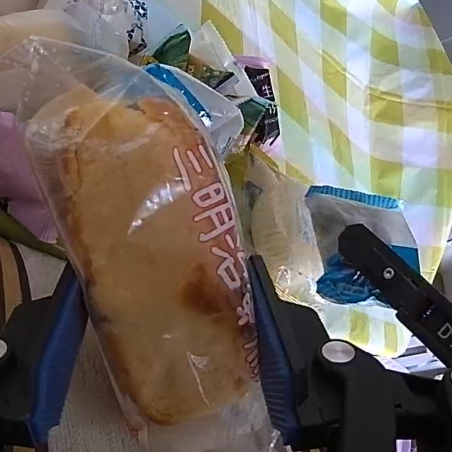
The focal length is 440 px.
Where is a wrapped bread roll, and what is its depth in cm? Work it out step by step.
Position in the image: (157, 256)
Edge pixels: (68, 251), (227, 183)
Size in pixels = √((227 - 68)² + (251 - 183)²) = 173 px
Physical size ≈ 4.3 cm
Distance = focal length · physical size / size in pixels = 440 · 4.3 / 173 = 10.9 cm
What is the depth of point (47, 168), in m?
0.100
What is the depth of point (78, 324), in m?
0.097
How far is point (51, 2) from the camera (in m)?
0.207
